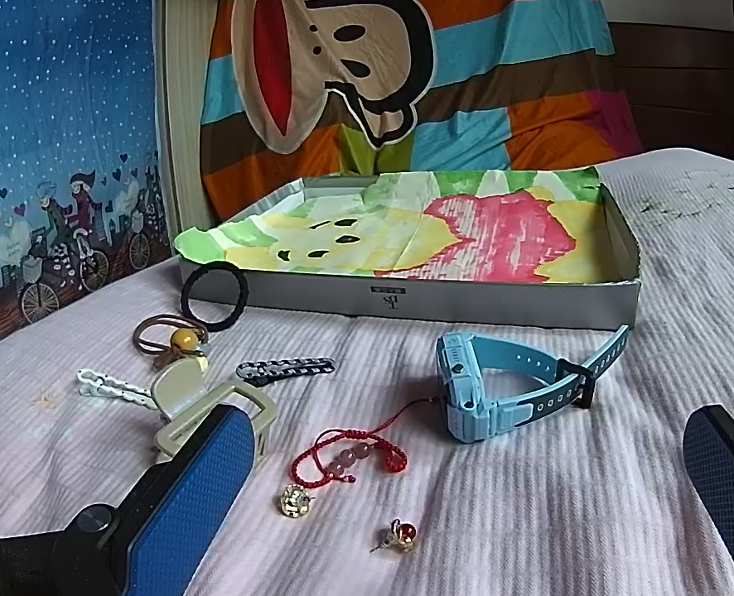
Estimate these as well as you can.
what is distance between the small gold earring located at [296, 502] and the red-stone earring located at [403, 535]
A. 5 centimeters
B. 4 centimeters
A. 5 centimeters
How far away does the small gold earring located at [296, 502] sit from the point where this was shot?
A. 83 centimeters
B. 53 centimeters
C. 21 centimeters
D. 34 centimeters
C. 21 centimeters
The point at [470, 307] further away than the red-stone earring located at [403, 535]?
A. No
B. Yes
B. Yes
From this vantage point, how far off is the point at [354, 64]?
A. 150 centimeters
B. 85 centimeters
A. 150 centimeters
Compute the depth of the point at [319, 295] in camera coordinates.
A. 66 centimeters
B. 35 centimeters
B. 35 centimeters
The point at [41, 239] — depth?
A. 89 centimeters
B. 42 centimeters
A. 89 centimeters
